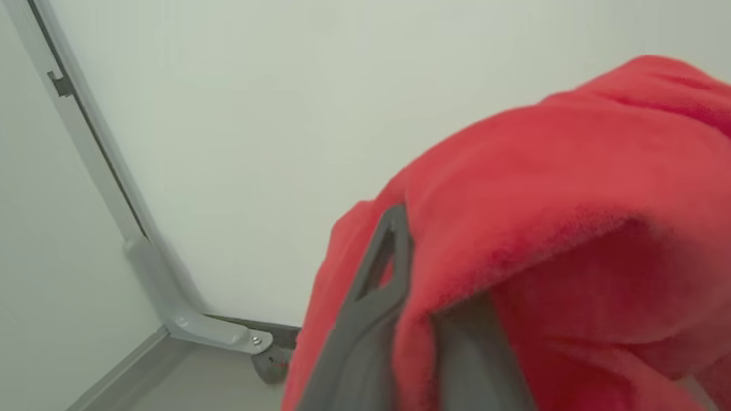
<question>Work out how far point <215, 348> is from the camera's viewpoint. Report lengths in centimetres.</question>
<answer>around 95.9 cm</answer>
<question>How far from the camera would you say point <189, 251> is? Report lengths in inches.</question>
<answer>around 35.5 in</answer>
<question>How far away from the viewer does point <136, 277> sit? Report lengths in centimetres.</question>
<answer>around 89.0 cm</answer>
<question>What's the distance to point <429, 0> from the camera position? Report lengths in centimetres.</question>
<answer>around 49.5 cm</answer>
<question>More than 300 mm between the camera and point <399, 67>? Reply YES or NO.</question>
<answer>YES</answer>
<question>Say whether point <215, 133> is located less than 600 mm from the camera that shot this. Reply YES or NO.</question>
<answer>NO</answer>
